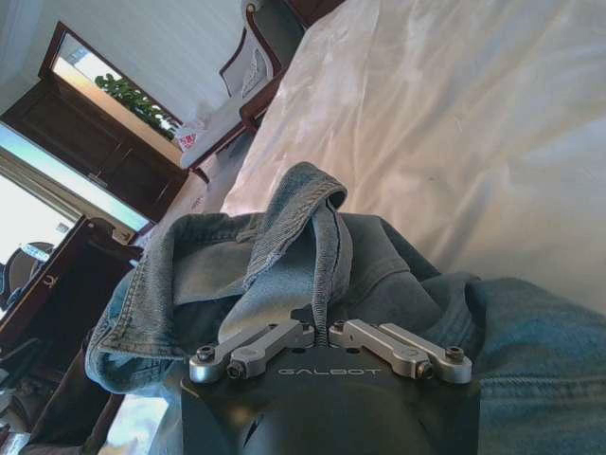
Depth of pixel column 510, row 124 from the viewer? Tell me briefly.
The distance from the camera to pixel column 510, row 124 is 38.7 centimetres.
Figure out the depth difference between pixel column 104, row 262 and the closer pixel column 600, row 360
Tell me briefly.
Pixel column 104, row 262 is farther from the camera than pixel column 600, row 360 by 302.5 centimetres.
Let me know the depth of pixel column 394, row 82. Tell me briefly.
Looking through the camera, pixel column 394, row 82 is about 62.0 centimetres away.
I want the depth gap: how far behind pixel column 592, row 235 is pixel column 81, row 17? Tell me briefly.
The range offset of pixel column 81, row 17 beyond pixel column 592, row 235 is 348.4 centimetres.
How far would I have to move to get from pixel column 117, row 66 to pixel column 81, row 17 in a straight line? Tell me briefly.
The Euclidean distance from pixel column 117, row 66 to pixel column 81, row 17 measures 53.3 centimetres.
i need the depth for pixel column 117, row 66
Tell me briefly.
The z-distance from the camera to pixel column 117, row 66 is 409.8 centimetres.
